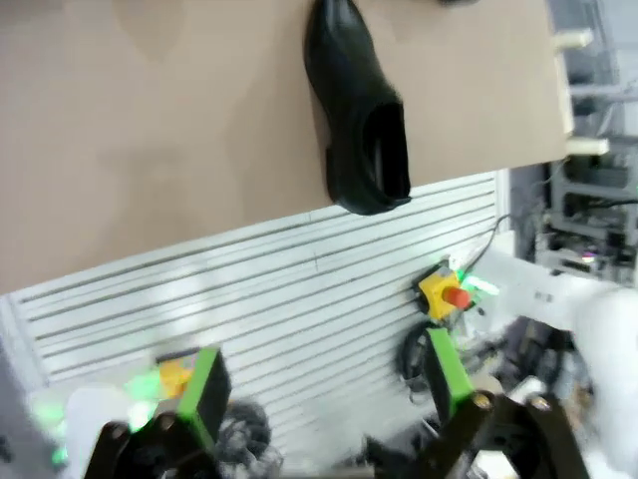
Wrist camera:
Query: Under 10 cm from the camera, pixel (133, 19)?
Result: nope
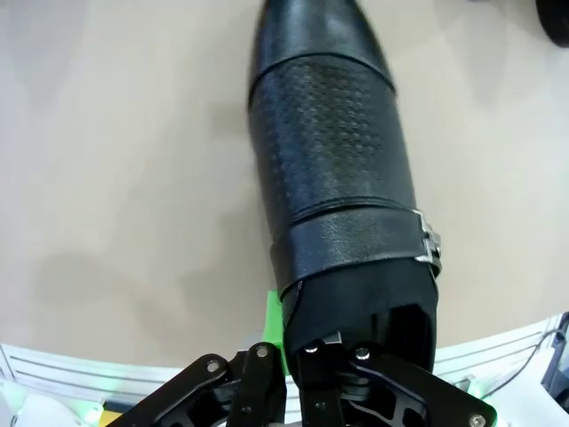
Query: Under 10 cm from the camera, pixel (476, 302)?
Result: nope
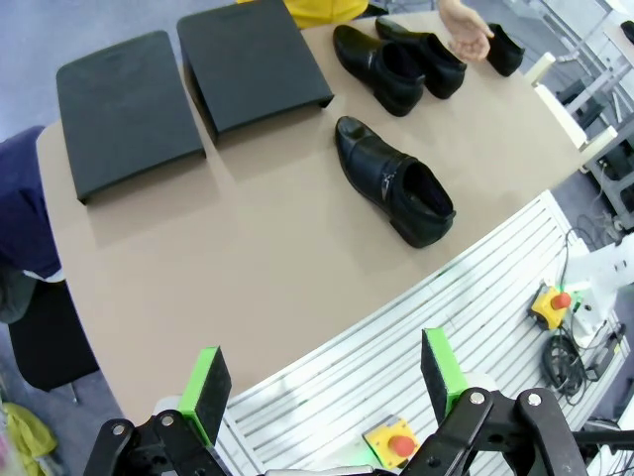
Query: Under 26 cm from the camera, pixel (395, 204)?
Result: nope
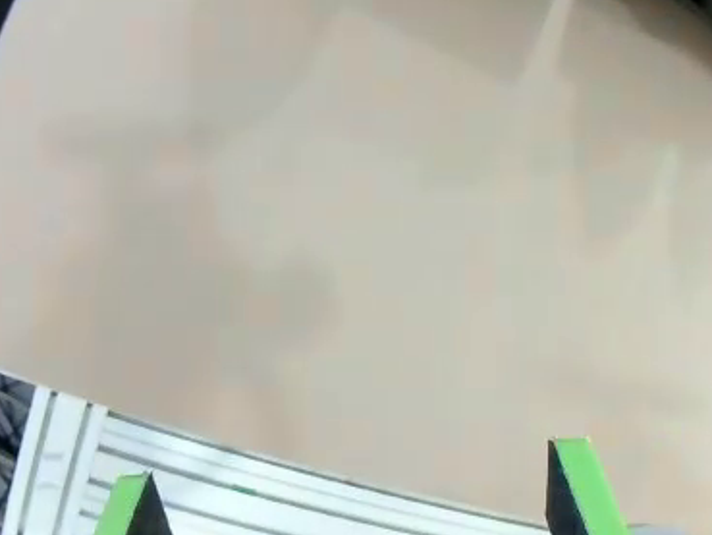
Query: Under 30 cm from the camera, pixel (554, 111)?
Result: nope
